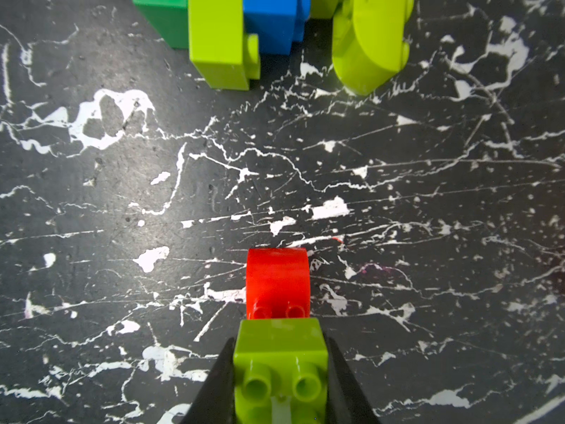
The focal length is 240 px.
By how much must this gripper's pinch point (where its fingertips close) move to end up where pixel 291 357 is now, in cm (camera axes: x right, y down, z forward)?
(0.2, -0.8, -1.8)

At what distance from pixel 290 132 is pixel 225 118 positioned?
33 mm

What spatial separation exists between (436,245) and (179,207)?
14.5 centimetres

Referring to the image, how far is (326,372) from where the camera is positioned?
7.8cm

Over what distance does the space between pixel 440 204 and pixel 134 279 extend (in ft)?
0.571

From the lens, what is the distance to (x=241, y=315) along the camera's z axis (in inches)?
5.42

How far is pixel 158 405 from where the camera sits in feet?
0.476

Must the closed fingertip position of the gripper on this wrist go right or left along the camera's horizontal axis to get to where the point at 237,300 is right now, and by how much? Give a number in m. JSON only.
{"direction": "left", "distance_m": 0.027}

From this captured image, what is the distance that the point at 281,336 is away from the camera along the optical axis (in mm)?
83

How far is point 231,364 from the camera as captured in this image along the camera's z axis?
7.7 centimetres

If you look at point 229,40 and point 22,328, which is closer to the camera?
point 229,40

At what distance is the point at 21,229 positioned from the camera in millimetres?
125

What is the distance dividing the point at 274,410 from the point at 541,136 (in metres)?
0.181

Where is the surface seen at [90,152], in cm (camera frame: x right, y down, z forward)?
(-9.6, -2.8, 12.0)

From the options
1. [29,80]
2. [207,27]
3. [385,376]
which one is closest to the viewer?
[207,27]

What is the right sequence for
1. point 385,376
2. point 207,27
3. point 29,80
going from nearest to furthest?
point 207,27
point 29,80
point 385,376

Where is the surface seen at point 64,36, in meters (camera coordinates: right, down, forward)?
(-0.101, -0.076, 0.112)

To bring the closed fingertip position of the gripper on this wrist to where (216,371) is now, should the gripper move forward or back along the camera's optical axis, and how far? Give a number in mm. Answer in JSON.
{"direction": "back", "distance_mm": 21}

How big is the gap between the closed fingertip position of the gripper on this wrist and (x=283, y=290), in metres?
0.022

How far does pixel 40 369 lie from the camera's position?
0.138 m

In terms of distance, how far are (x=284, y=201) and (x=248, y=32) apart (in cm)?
7.1

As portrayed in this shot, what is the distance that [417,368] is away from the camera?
0.148m

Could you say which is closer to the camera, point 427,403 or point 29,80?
point 29,80

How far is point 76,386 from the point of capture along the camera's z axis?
0.141 meters

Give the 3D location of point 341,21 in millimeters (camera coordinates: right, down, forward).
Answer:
(26, -78, 105)

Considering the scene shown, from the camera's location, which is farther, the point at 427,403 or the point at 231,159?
the point at 427,403

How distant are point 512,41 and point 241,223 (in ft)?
0.534
